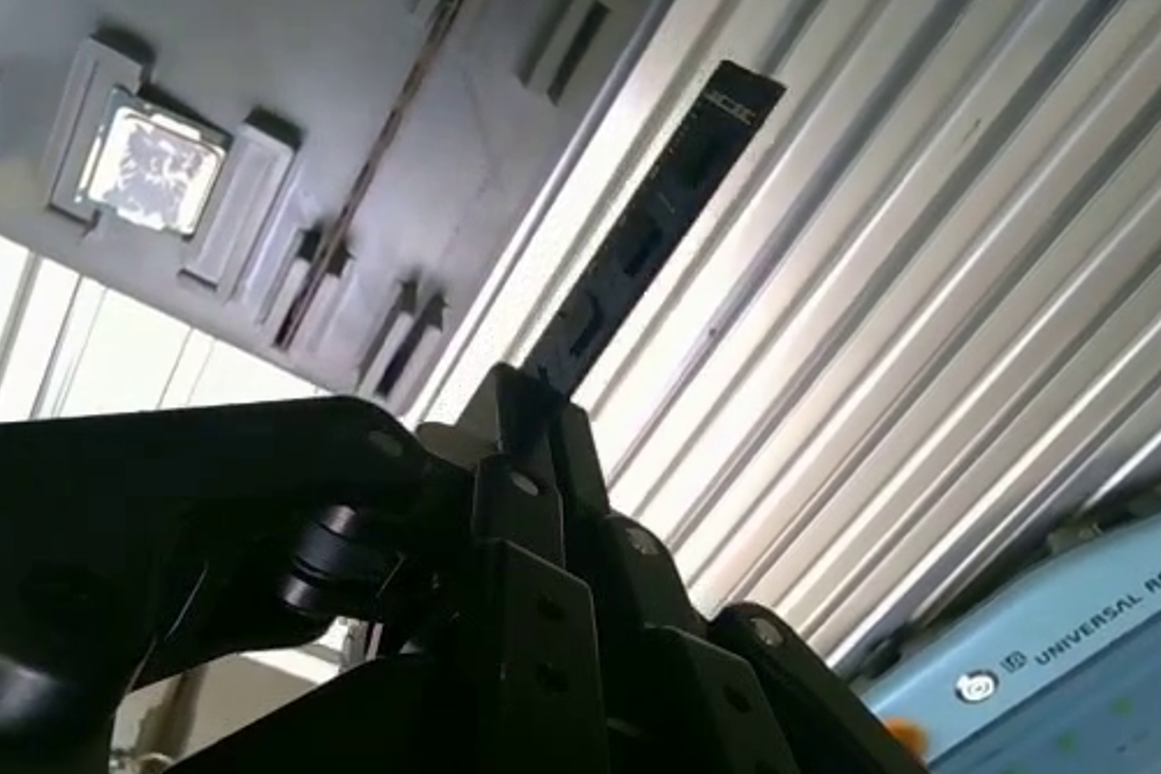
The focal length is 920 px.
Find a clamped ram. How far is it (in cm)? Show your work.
Pixel: (647, 216)
Edges: (547, 384), (754, 74)
Span in pixels = sqrt((754 - 547)^2 + (384 - 74)^2) = 373 px
Physical span ≈ 5.6 cm
Distance from the camera = focal length * physical span / span in pixels = 920 * 5.6 / 373 = 13.8 cm
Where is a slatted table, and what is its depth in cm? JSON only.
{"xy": [962, 249], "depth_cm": 31.3}
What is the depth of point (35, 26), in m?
0.26
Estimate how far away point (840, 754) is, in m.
0.10
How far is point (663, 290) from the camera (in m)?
0.32
